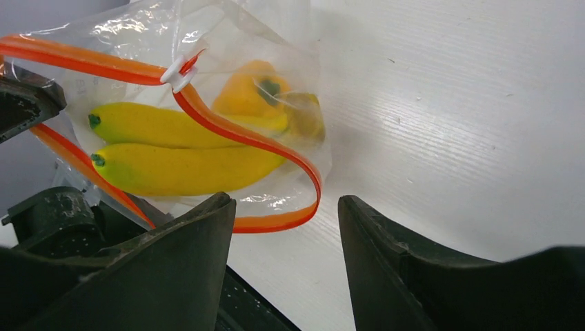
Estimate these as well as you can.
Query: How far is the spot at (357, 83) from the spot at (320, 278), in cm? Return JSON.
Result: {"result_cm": 21.4}
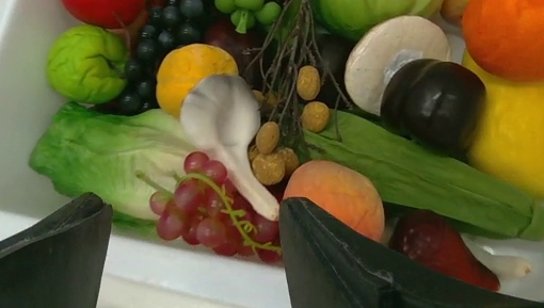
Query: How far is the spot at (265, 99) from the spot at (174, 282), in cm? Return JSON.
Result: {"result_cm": 15.5}
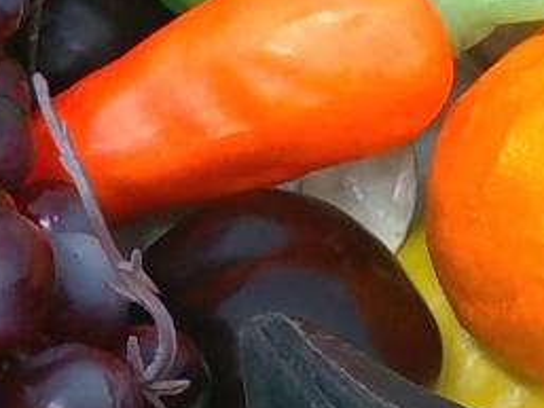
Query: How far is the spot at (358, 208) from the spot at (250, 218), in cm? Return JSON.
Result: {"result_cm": 2.5}
